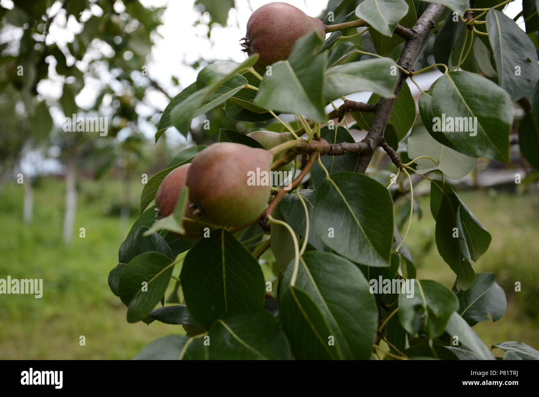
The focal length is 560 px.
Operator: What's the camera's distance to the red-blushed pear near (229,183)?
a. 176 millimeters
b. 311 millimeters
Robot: b.
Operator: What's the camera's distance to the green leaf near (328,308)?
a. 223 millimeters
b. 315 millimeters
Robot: b.
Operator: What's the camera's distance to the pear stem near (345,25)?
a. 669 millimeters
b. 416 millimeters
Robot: b.
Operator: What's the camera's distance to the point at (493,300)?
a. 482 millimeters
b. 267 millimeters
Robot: a.
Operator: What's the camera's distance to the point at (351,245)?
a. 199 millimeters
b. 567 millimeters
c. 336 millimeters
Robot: c.
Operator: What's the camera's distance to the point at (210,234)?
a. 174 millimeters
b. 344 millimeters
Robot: b.
